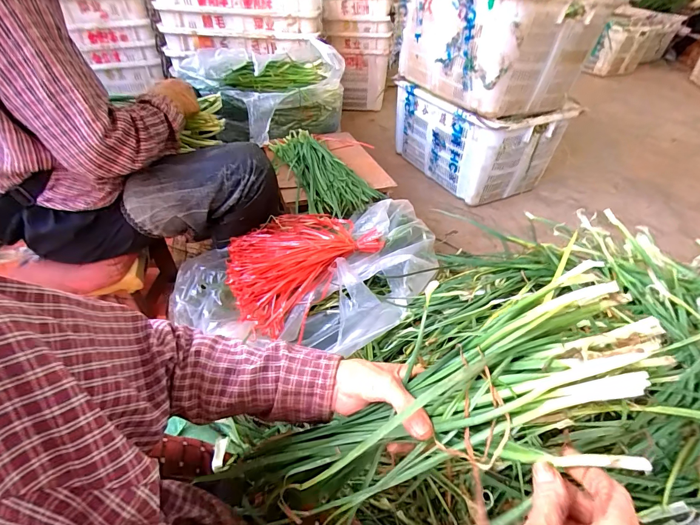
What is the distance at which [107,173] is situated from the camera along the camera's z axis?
1.990 feet

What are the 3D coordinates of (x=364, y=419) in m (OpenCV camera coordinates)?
(0.014, 0.155, 0.344)

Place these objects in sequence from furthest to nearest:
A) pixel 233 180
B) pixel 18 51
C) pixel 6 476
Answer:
pixel 233 180, pixel 18 51, pixel 6 476

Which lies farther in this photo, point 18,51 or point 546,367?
point 18,51

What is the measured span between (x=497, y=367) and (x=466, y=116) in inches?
47.95

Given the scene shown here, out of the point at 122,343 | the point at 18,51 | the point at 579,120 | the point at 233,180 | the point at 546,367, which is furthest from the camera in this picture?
the point at 579,120

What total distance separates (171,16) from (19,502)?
157.3cm

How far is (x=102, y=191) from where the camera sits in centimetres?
66.8

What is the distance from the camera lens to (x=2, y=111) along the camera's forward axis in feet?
1.709

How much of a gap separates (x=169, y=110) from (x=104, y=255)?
1.096ft

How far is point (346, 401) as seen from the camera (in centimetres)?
35.5

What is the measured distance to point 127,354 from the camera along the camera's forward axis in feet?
1.073

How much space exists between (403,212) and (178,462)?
0.700 meters

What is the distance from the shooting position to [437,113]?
1409 mm

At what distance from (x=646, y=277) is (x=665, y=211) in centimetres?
133.1

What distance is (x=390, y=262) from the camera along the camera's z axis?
0.771 meters

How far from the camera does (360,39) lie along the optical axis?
1755 mm

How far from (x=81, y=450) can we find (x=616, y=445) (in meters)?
0.619

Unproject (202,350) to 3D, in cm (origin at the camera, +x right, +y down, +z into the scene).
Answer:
(-16.0, 9.5, 38.1)

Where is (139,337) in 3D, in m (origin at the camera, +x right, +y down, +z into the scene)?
(-0.213, 0.076, 0.354)

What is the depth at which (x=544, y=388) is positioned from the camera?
0.852 ft

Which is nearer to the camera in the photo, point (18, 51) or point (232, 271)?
point (18, 51)

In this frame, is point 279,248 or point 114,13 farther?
point 114,13
